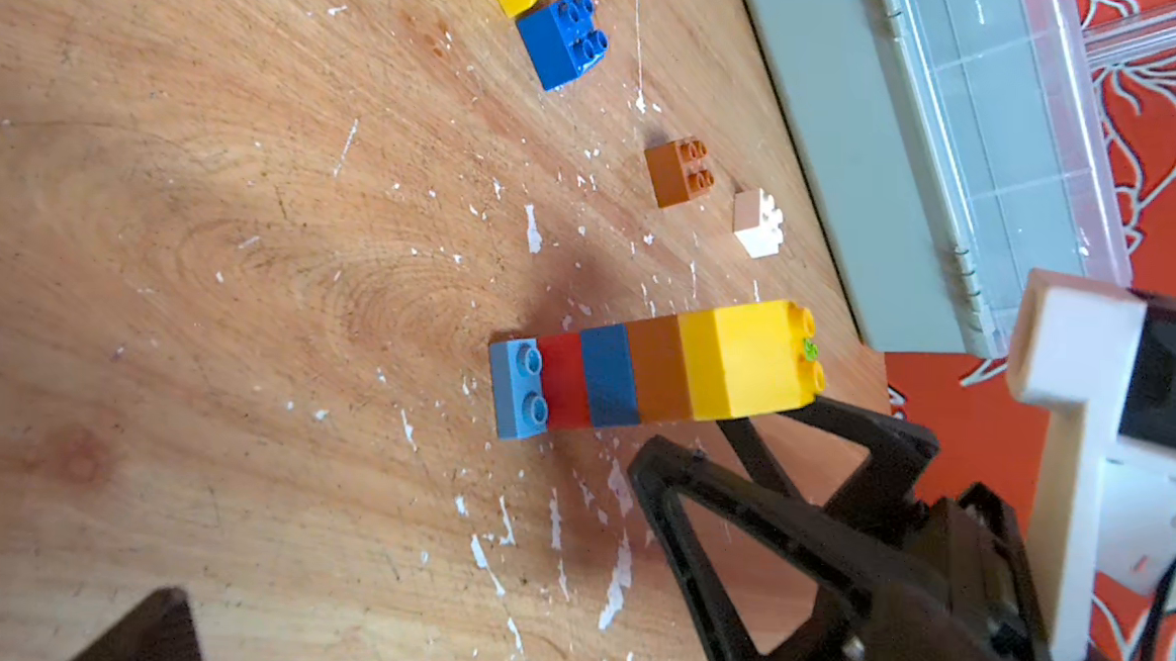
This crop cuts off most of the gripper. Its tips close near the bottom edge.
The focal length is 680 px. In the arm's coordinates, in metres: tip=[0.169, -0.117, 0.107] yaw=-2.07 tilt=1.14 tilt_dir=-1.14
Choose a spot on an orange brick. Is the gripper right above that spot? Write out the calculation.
Orange brick: at (654, 340)
Going straight down, the gripper lands at: (184, 575)
Gap right in the picture ≈ 0.116 m
Gap up in the picture ≈ 0.061 m
Picture right, in the arm's axes = (cos(yaw), sin(yaw)) = (cos(-2.07), sin(-2.07)) = (-0.479, -0.878)
Picture up, in the arm's axes = (-sin(yaw), cos(yaw)) = (0.878, -0.479)
Move = gap right × picture right + gap up × picture up = 0.116 × (-0.479, -0.878) + 0.061 × (0.878, -0.479) = (-0.002, -0.131) m
Target = tip + move = (0.169, -0.117) + (-0.002, -0.131) = (0.167, -0.248) m
Length of the move = √((-0.002)² + (-0.131)²) = 0.131 m
Lined up (within 0.02 m)? 0.131 ≥ 0.02, so no
